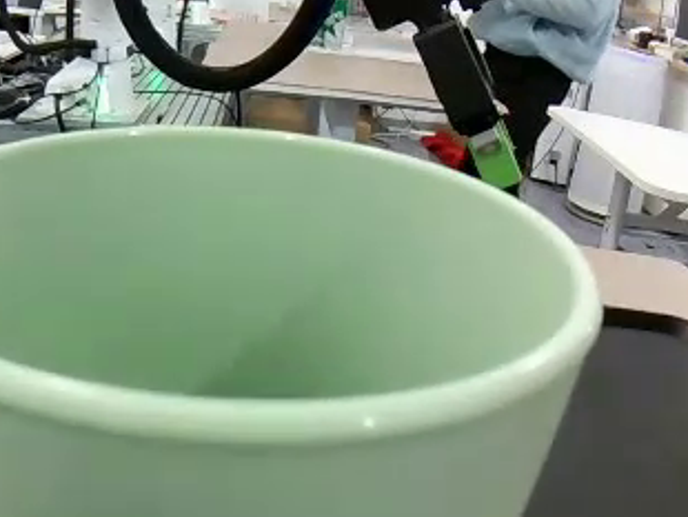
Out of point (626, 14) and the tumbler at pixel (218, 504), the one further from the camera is point (626, 14).
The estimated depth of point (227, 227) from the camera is 0.12 meters.
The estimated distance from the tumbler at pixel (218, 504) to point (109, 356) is 0.07 meters.
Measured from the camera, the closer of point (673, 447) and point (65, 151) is point (65, 151).
